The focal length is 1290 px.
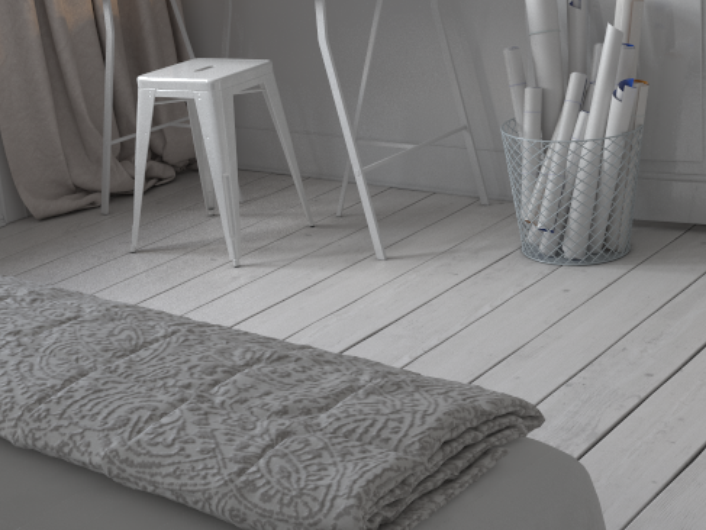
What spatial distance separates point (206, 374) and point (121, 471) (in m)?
0.19

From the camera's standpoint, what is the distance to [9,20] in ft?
13.3

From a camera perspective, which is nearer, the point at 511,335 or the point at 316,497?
the point at 316,497

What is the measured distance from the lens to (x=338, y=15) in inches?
167

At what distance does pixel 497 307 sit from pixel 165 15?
75.7 inches

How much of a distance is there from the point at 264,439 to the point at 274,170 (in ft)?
11.1

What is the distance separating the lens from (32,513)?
1258 mm

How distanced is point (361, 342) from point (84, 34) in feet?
5.82

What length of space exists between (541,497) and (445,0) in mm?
2877

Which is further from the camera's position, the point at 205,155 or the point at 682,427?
the point at 205,155

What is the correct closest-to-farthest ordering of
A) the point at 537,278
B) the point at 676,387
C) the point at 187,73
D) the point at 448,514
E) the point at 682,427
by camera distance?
the point at 448,514 < the point at 682,427 < the point at 676,387 < the point at 537,278 < the point at 187,73

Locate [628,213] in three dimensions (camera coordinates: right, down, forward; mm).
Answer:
(725, -138, 3449)

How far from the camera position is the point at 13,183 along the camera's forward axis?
425cm

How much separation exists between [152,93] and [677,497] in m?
1.99

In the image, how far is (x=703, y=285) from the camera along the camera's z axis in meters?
3.24

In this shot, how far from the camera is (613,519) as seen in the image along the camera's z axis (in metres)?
2.24

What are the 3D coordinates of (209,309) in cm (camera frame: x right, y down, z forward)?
(-37, 11, 334)

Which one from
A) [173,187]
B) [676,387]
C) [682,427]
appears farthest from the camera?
[173,187]

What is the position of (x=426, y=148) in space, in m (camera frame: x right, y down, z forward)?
(0.24, -0.38, 4.19)

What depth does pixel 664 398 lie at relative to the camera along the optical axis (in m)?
2.66

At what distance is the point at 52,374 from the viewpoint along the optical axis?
4.73 ft

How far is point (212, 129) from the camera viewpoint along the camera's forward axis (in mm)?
3577

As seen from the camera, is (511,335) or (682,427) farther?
(511,335)
